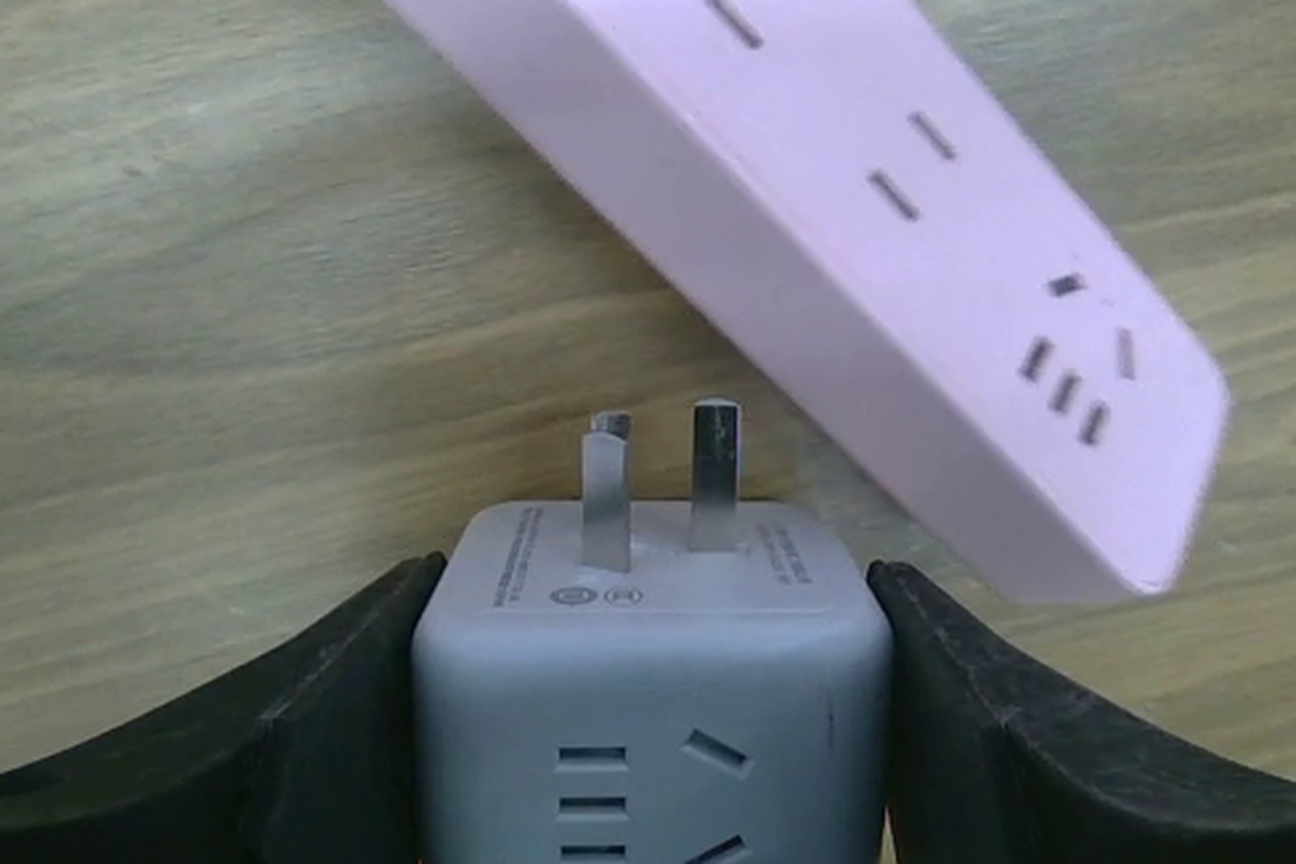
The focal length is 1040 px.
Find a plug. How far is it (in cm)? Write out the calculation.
Location: (653, 679)
Opposite edges: (421, 732), (887, 719)
Size in the image = sqrt((887 - 421)**2 + (732 - 719)**2) = 466 px
Real size ~ 5.2 cm
Distance from the camera = focal length * real size / size in the image = 1040 * 5.2 / 466 = 11.6 cm
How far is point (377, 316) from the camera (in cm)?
15.8
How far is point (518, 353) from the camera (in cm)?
16.2
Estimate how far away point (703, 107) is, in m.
0.114
